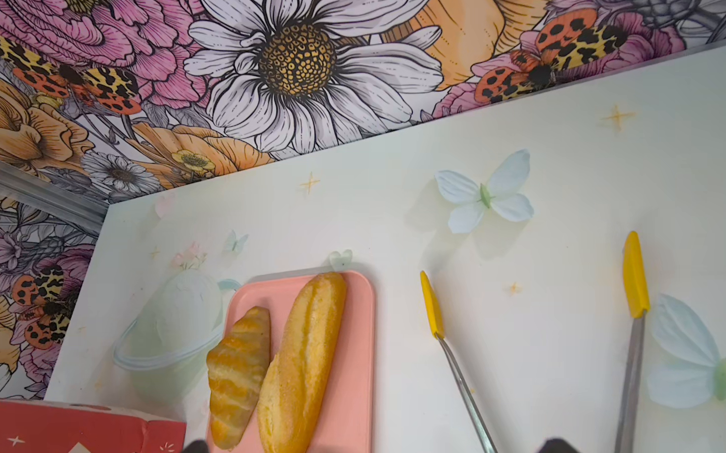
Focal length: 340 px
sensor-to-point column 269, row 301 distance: 459 millimeters.
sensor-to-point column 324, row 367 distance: 348 millimeters.
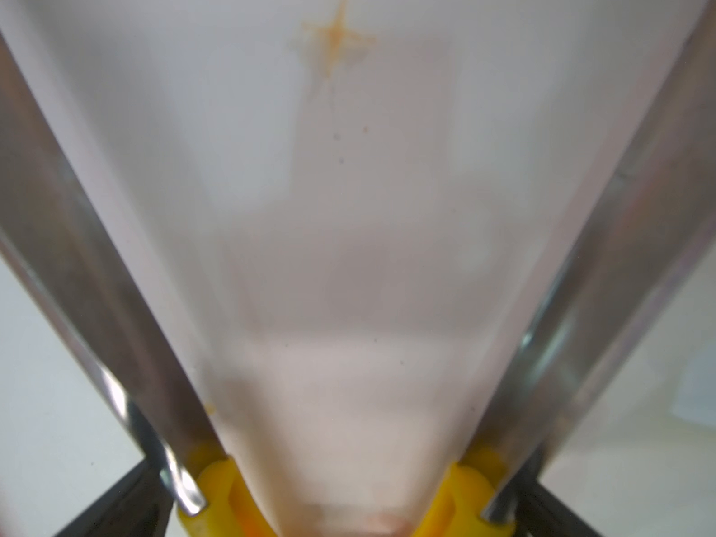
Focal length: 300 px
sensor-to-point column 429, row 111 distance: 74 millimeters.
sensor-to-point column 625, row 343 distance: 88 millimeters.
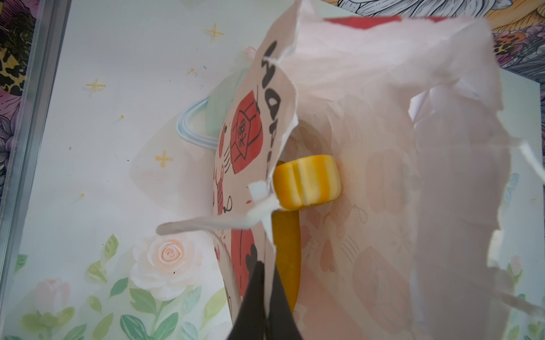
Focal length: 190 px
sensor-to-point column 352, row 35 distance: 93 millimeters.
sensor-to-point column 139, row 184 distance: 282 millimeters.
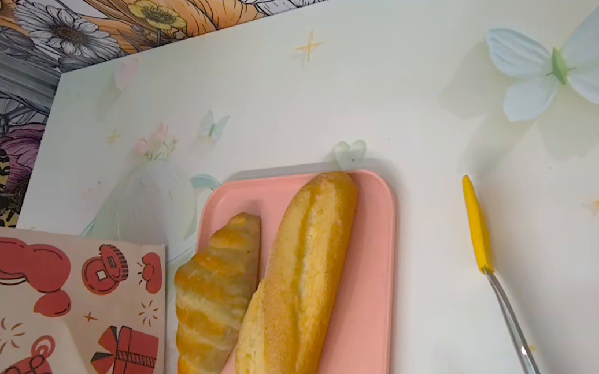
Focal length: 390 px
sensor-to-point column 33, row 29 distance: 648 millimeters.
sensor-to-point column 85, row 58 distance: 704 millimeters.
